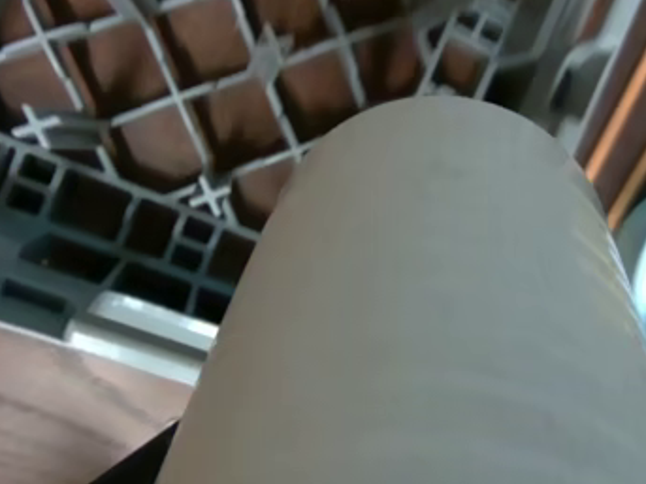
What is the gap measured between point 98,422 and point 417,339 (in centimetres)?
27.1

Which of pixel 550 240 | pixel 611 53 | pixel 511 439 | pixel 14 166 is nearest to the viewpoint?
pixel 511 439

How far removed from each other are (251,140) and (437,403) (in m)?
0.240

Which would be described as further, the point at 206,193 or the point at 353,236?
the point at 206,193

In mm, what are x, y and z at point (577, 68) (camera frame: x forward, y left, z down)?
(220, -97, -66)

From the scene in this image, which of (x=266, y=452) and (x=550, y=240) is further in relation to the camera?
(x=550, y=240)

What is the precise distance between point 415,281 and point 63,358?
0.260 metres

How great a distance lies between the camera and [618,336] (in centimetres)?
7.8

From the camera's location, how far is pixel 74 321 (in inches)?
7.97

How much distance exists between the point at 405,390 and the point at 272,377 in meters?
0.017

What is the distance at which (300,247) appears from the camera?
0.297 ft

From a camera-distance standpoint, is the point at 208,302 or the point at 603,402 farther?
the point at 208,302

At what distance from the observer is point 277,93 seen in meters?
0.284

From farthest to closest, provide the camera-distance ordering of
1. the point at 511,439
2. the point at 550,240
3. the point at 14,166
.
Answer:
1. the point at 14,166
2. the point at 550,240
3. the point at 511,439

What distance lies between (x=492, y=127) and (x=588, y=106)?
0.409 feet

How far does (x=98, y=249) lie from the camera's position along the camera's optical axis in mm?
274

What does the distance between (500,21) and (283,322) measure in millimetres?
251

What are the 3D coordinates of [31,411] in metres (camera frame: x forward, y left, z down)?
(0.299, 0.130, 0.077)

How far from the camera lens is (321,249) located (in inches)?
3.43

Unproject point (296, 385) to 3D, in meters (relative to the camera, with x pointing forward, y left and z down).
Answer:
(0.069, 0.003, 0.016)

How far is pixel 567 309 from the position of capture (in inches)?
2.98

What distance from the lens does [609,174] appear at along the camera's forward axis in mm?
317

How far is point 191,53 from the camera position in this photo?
0.912 ft
